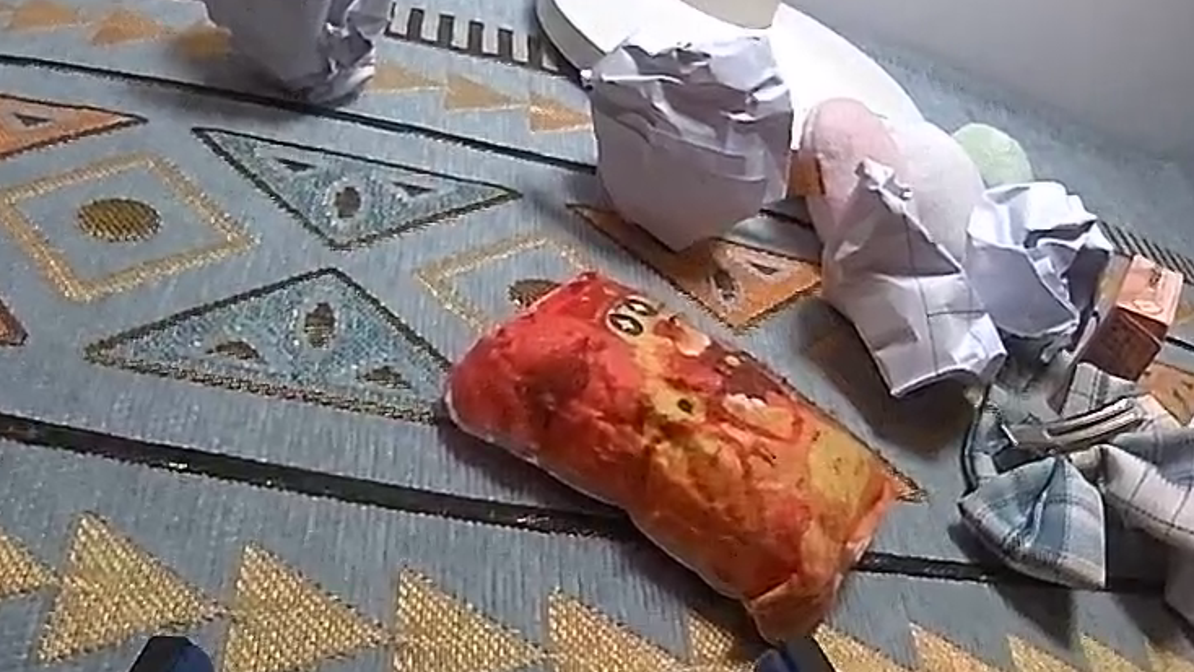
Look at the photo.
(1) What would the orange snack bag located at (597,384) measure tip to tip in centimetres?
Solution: 7.9
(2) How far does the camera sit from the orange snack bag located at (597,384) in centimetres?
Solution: 18.0
